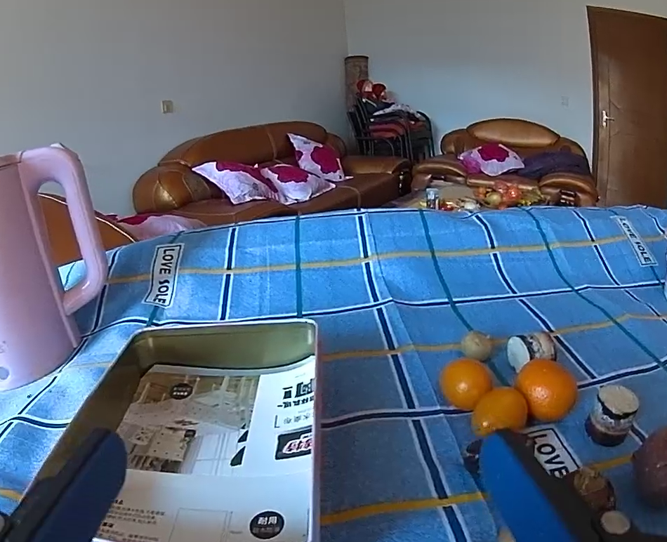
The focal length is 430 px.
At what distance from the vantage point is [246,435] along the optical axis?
0.265 metres

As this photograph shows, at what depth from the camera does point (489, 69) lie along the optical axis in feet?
12.263

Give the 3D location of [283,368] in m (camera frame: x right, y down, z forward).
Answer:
(-0.039, 0.077, 0.331)

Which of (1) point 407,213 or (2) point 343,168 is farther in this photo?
(2) point 343,168

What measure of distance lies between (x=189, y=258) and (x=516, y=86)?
4.170m

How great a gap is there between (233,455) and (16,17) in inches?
100.09

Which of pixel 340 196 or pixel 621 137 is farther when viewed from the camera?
pixel 621 137

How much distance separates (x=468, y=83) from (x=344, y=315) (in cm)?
419.7

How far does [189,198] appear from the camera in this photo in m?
2.353

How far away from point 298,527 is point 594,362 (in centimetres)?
27.2

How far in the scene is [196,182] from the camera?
2.383 meters

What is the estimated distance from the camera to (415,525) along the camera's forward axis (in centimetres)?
19.0

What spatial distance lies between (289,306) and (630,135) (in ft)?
14.351

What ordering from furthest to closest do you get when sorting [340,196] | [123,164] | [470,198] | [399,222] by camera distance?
[340,196] > [123,164] > [470,198] > [399,222]

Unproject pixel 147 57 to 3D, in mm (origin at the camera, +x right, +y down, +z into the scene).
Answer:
(-1165, -1410, 2347)

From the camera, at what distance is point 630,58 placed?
3.043 meters

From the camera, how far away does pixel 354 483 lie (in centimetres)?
22.3

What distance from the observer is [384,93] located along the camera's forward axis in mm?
4108

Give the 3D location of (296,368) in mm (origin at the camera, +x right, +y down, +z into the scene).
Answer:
(-28, 76, 326)

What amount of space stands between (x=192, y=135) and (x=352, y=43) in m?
2.505

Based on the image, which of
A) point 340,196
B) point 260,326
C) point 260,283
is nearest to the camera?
point 260,326

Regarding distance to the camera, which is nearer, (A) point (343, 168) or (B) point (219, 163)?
(B) point (219, 163)

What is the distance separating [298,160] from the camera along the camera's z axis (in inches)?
122.82
